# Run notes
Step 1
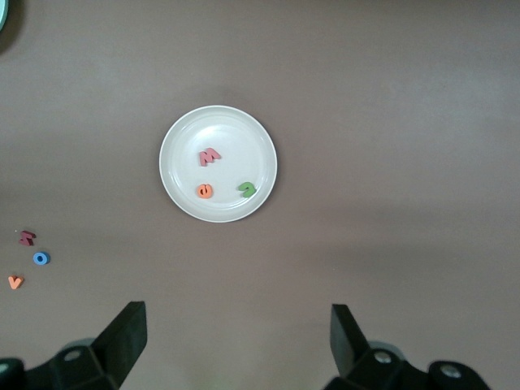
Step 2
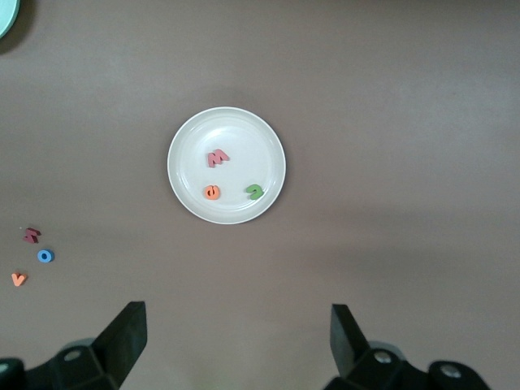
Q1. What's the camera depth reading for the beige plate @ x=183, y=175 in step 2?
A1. 54.7 cm

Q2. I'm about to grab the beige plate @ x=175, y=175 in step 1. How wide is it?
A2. 19.9 cm

